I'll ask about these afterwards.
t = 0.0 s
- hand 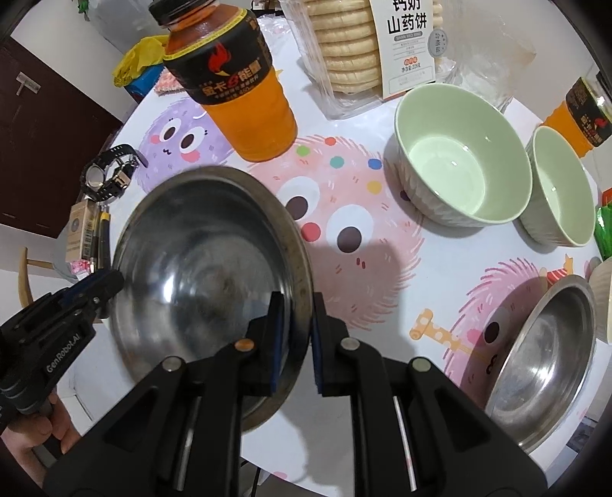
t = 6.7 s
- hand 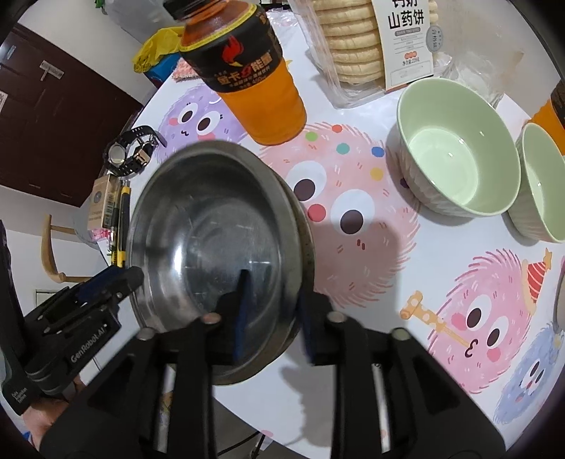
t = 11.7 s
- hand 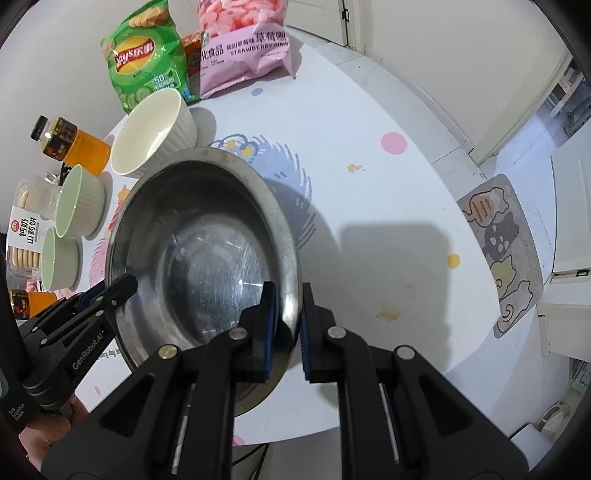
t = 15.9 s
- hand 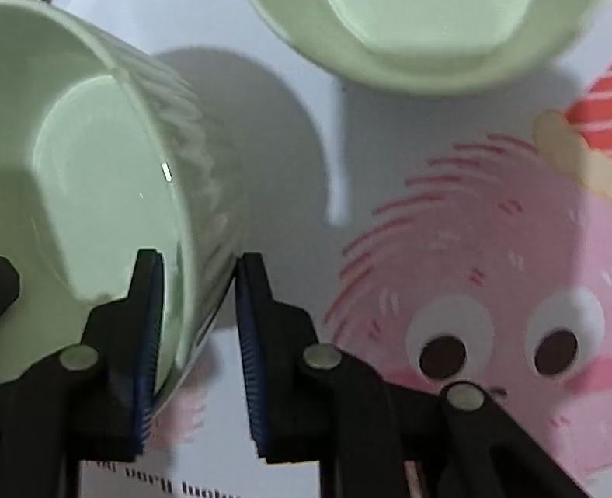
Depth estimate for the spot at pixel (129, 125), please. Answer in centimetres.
14.1 cm
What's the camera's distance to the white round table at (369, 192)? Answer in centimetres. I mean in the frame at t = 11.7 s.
18.1 cm
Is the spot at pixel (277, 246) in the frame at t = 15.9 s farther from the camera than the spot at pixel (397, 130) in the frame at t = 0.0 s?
yes
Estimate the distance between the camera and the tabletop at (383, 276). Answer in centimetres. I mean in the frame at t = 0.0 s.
17.1 cm
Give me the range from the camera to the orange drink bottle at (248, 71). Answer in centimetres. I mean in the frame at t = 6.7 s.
11.7 cm
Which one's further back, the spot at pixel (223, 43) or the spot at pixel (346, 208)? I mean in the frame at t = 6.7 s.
the spot at pixel (346, 208)
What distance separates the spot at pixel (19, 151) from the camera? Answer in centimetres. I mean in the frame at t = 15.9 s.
14.5 cm
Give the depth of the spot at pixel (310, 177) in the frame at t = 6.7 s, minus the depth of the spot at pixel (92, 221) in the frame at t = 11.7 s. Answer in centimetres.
-5.8 cm
